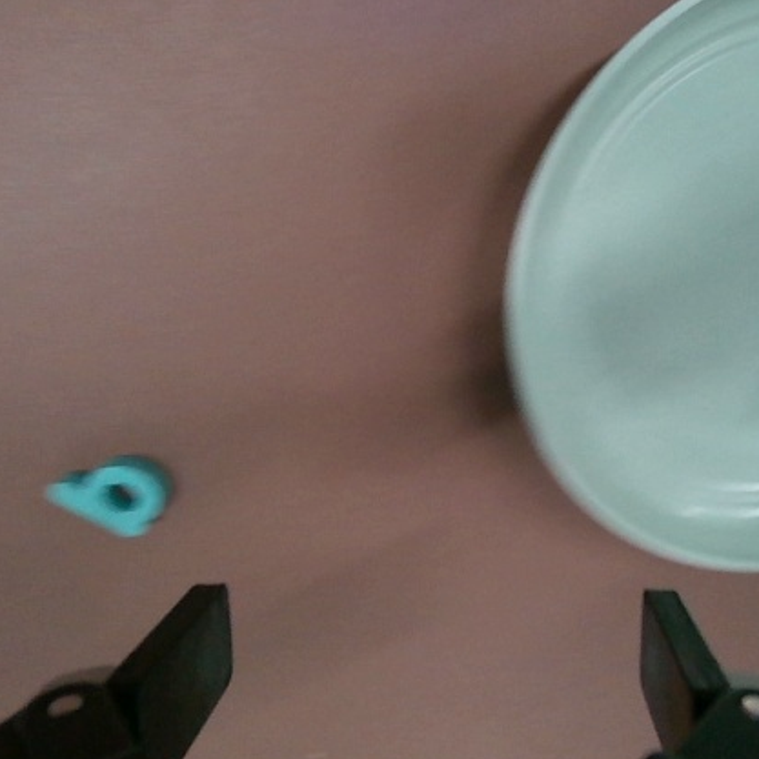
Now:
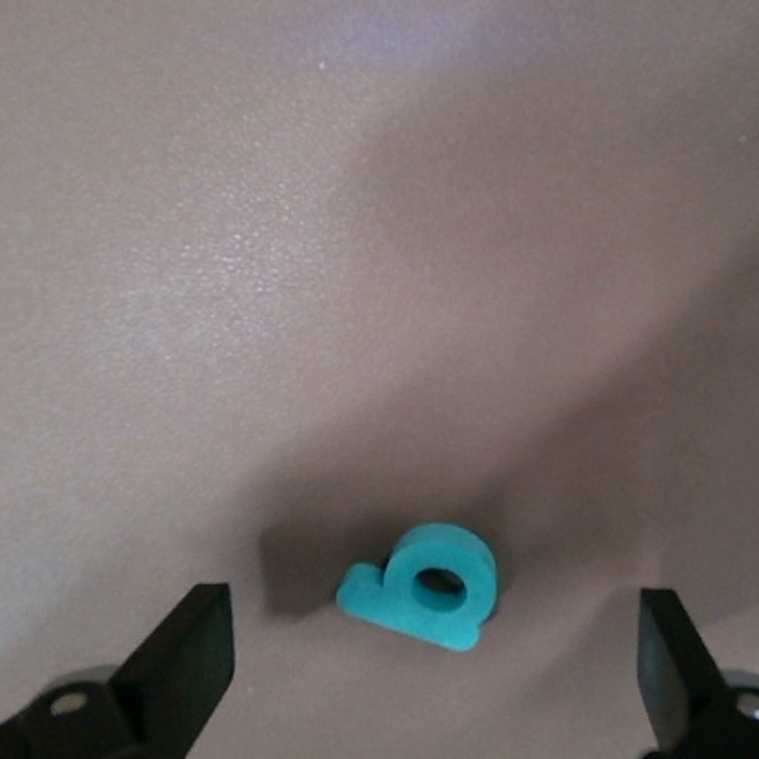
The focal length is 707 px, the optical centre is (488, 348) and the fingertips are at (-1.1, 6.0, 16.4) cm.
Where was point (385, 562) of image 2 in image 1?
[84, 473]
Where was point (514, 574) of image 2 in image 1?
[181, 490]
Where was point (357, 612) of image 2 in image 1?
[59, 503]
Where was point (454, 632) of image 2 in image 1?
[125, 524]
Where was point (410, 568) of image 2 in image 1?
[102, 482]
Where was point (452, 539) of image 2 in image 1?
[137, 470]
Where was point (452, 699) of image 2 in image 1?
[120, 566]
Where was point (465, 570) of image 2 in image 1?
[142, 489]
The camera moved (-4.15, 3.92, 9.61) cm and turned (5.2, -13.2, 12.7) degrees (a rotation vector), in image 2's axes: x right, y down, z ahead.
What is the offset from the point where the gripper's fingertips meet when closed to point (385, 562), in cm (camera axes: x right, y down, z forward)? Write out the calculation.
Same point in image 1: (84, 473)
Lens distortion: small
With the camera's turn undone = (84, 473) rotated by (-5.2, 13.2, -12.7) degrees = (310, 589)
Disparity in x = 310 - 385 = -75 px
Pixels from centre = 310 - 488 = -178 px
Depth = (focal length · move right - pixels from centre · move ahead) / disparity = (707 · (-4.15) - (-178) · 9.61) / (-75) = (-2934.05 - (-1710.58)) / (-75) = -1223.47 / (-75) = 16.3 cm
Right of the camera = (x - centre x) · depth / focal length = (385 - 488) · 16.3 / 707 = -2.4 cm
Down from the camera = (y - centre y) · depth / focal length = (562 - 348) · 16.3 / 707 = 4.9 cm
Offset = (right, down, depth) - fingertips = (-2.4, 4.9, 16.3) - (-1.1, 6.0, 16.4) = (-1.3, -1.1, -0.1) cm
Between the fingers? maybe
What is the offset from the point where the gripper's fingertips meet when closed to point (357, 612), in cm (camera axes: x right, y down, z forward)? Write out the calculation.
Same point in image 1: (59, 503)
Lens distortion: too large to triangulate
Depth ≈ 15.0 cm
Right of the camera = (x - centre x) · depth / focal length = (357 - 488) · 15.0 / 707 = -2.8 cm
Down from the camera = (y - centre y) · depth / focal length = (612 - 348) · 15.0 / 707 = 5.6 cm
Offset = (right, down, depth) - fingertips = (-2.8, 5.6, 15.0) - (-1.1, 6.0, 16.4) = (-1.7, -0.4, -1.4) cm
Between the fingers? yes
